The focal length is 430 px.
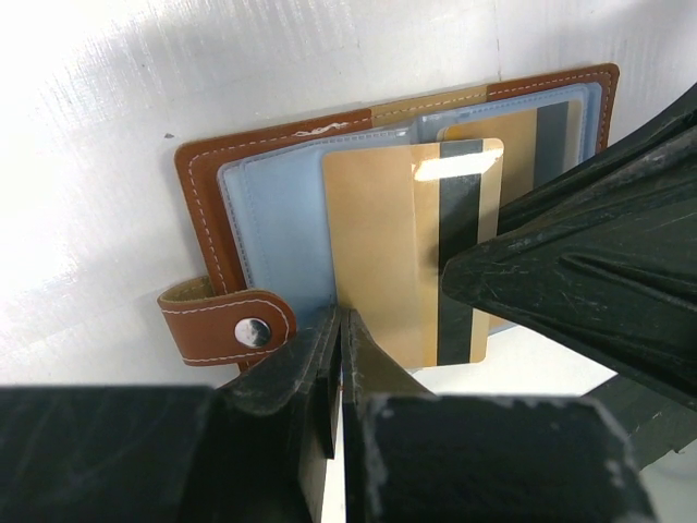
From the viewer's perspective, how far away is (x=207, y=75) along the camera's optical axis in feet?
0.36

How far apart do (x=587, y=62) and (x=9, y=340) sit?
0.21 meters

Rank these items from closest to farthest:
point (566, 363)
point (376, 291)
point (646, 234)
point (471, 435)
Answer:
point (471, 435) → point (646, 234) → point (376, 291) → point (566, 363)

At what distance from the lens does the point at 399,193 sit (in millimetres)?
131

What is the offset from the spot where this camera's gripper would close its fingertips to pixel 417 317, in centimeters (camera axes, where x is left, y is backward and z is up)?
(-2.8, -0.4, -0.2)

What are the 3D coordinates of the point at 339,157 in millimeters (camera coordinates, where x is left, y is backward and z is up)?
(4, -124, 31)

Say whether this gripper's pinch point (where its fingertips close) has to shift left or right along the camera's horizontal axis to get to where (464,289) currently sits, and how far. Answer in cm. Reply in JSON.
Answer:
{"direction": "right", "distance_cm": 3.9}

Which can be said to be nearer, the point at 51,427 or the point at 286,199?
the point at 51,427

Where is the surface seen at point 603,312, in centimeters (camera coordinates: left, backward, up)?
(-6.7, -11.3, -1.2)

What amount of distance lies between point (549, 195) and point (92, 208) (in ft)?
0.44

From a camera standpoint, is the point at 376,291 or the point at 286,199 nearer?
the point at 286,199

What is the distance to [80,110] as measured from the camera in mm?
103

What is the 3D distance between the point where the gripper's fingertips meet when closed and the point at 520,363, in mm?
114

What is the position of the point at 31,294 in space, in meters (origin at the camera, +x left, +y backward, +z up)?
(0.088, -0.115, -0.008)

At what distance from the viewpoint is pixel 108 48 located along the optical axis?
3.94 inches

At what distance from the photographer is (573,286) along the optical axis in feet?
0.38

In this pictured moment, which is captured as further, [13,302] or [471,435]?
[13,302]

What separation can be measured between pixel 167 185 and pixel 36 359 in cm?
6.4

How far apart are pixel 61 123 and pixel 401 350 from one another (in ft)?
0.41

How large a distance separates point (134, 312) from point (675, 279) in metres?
0.15

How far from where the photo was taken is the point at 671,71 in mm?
173

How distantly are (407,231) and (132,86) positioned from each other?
86mm

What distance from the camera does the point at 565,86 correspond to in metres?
0.15

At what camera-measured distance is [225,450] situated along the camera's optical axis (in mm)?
39

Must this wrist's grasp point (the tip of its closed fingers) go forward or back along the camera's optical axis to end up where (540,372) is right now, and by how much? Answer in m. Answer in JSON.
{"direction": "forward", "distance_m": 0.075}

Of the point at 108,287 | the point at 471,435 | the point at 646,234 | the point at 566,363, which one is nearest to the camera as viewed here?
the point at 471,435

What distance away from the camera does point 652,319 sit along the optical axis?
10.7 cm
